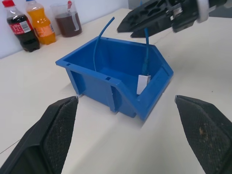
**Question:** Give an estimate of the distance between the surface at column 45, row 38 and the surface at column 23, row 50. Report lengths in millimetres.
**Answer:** 109 millimetres

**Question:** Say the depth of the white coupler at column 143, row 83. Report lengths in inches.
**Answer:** 10.9 inches

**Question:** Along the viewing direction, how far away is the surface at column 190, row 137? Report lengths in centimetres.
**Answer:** 8.2 centimetres

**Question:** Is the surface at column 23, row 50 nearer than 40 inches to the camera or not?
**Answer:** yes

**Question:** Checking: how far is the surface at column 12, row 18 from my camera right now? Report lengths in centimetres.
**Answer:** 51.6 centimetres

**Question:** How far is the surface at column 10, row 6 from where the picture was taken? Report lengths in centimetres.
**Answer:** 50.1 centimetres

